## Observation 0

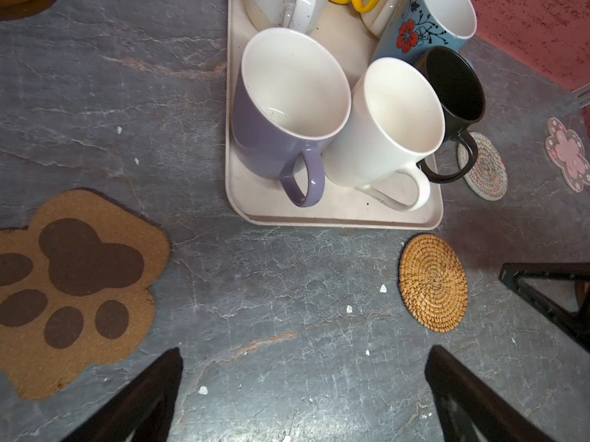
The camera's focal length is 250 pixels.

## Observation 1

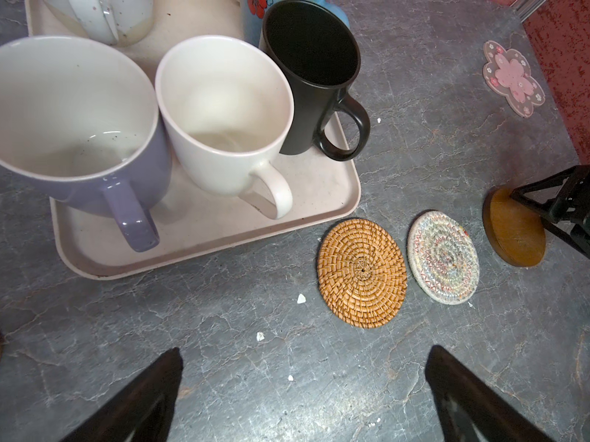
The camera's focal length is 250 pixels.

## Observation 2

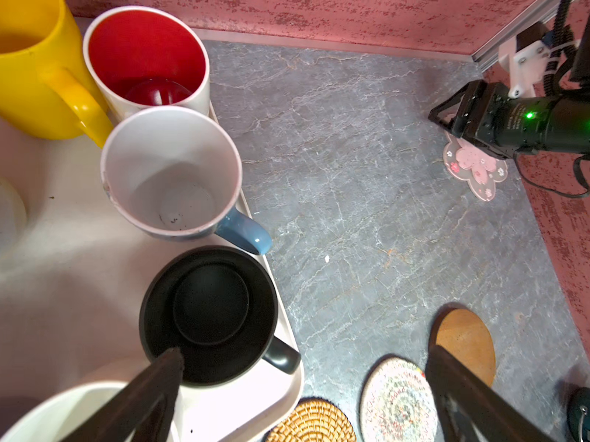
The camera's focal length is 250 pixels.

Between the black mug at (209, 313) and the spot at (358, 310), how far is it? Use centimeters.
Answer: 17.0
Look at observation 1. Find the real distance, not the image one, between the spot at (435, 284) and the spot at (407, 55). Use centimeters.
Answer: 32.6
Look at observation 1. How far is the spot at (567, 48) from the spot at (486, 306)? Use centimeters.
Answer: 59.7
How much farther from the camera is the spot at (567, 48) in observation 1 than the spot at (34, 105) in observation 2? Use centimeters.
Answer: 32.2
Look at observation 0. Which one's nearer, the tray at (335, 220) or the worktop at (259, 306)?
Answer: worktop
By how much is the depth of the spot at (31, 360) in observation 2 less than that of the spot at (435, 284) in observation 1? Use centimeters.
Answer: 8.3
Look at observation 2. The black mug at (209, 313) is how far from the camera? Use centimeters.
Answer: 24.1
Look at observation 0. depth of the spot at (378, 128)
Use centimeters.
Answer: 17.9
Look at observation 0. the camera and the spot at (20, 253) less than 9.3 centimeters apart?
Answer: nope
